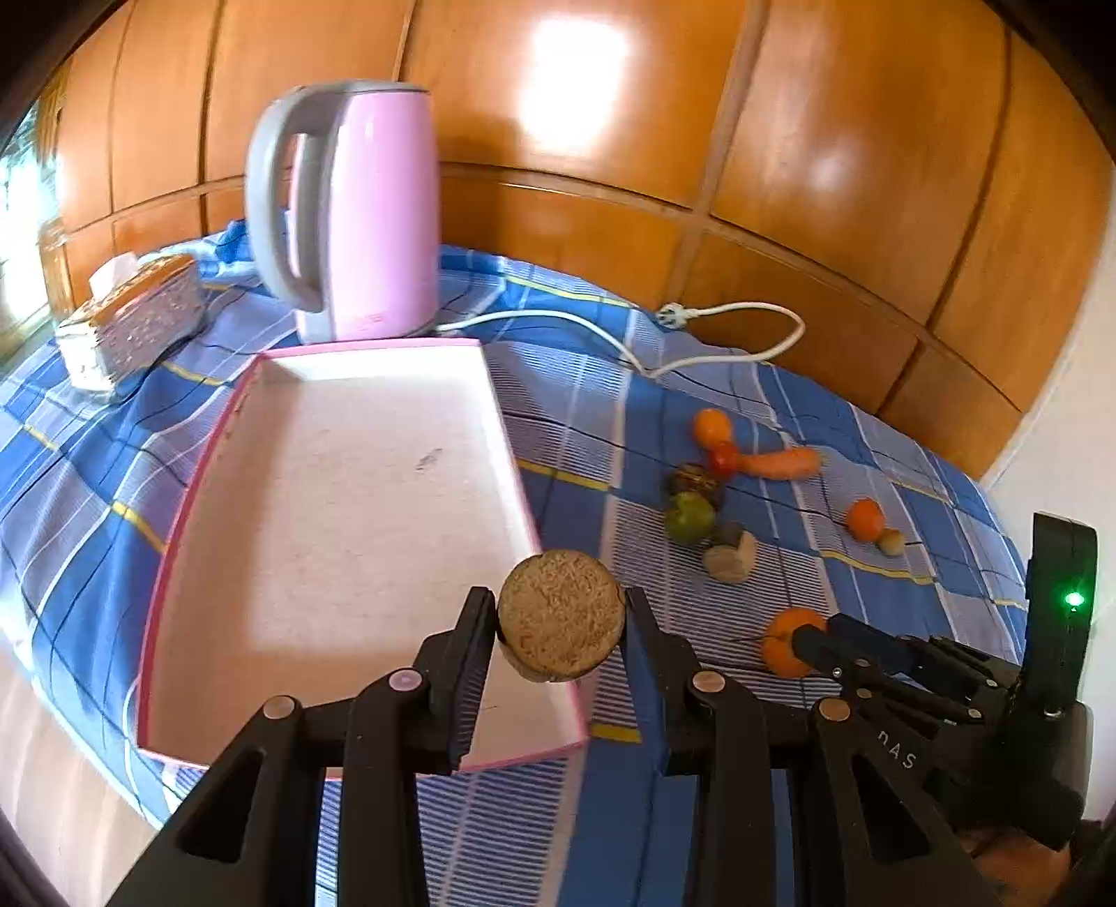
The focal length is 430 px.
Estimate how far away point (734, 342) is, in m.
0.500
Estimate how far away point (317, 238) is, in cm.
24.6
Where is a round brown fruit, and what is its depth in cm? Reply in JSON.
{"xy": [559, 615], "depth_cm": 10.7}
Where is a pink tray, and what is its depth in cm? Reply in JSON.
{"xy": [208, 488], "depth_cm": 19.1}
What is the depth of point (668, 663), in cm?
8.6
